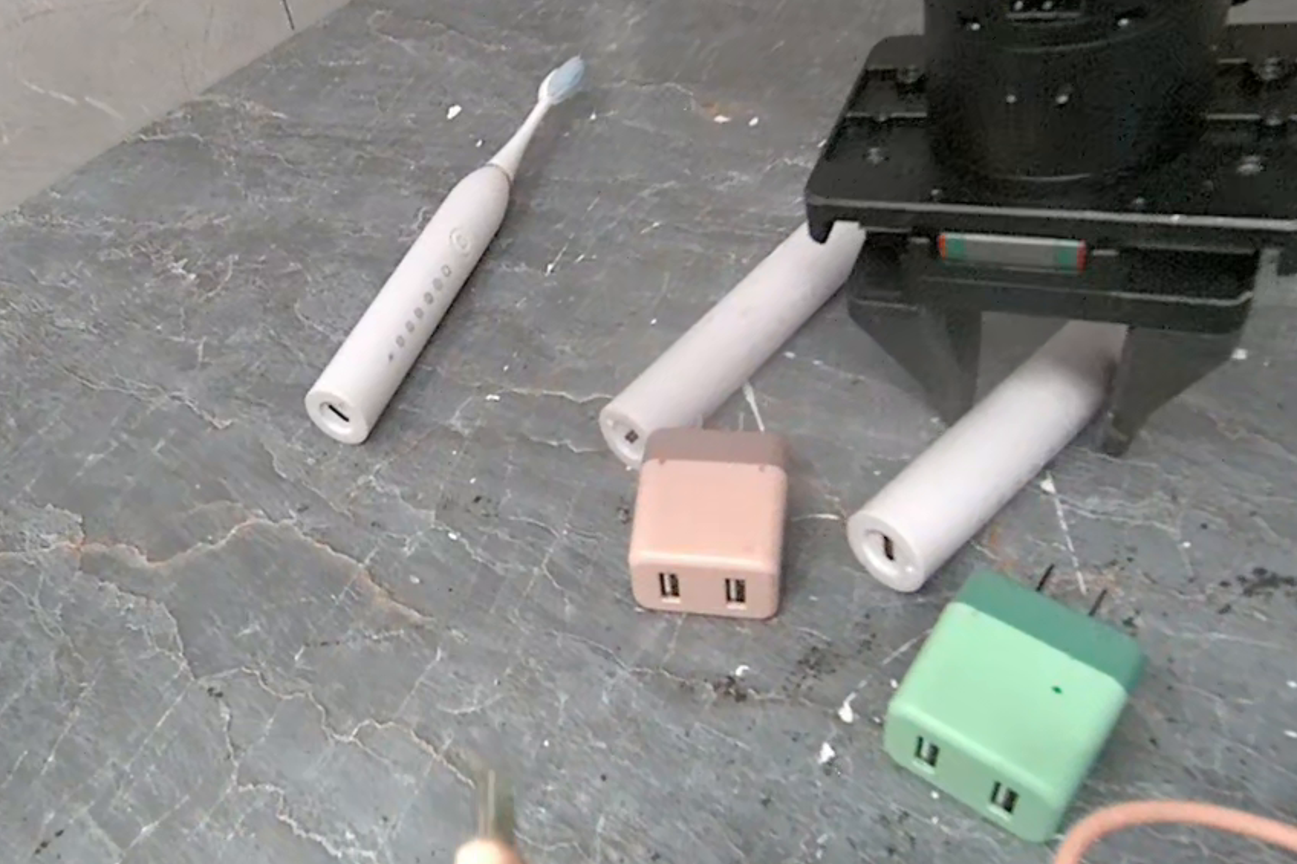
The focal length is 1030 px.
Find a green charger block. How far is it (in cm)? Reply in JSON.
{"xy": [1014, 690], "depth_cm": 23.0}
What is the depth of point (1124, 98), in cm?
20.0
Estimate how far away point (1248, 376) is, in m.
0.305
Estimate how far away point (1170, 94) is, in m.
0.202
